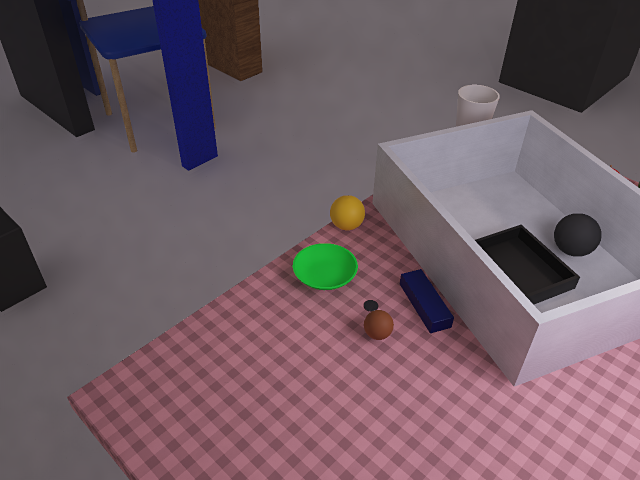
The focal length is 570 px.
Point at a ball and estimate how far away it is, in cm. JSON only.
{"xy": [378, 325], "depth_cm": 74.4}
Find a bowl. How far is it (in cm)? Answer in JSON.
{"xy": [325, 266], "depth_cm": 86.8}
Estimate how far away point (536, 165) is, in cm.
100.6
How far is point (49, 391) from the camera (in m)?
1.63
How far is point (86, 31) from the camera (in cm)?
241.1
